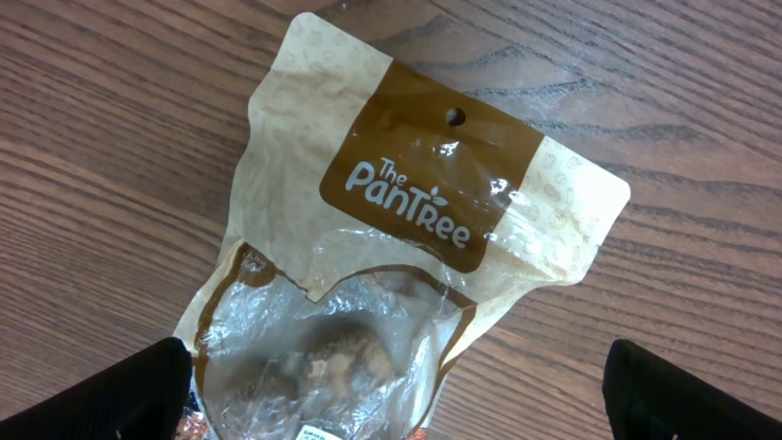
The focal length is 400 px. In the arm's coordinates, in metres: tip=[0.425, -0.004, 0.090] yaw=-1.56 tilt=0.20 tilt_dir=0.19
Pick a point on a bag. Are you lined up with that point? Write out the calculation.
Bag: pixel (417, 212)
Going straight down, the gripper lands at: (396, 261)
Gap right in the image ~ 0.008 m
Gap up in the image ~ 0.020 m
Image right, in the arm's axes = (cos(yaw), sin(yaw)) = (cos(-1.56), sin(-1.56)) = (0.011, -1.000)
Image up, in the arm's axes = (-sin(yaw), cos(yaw)) = (1.000, 0.011)
Move = gap right * image right + gap up * image up = 0.008 * (0.011, -1.000) + 0.020 * (1.000, 0.011) = (0.020, -0.008) m
New position = tip + move = (0.425, -0.004) + (0.020, -0.008) = (0.445, -0.012) m
Length of the move = sqrt(0.020**2 + (-0.008)**2) = 0.022 m
Lined up (within 0.02 m)? 0.022 >= 0.02, so no
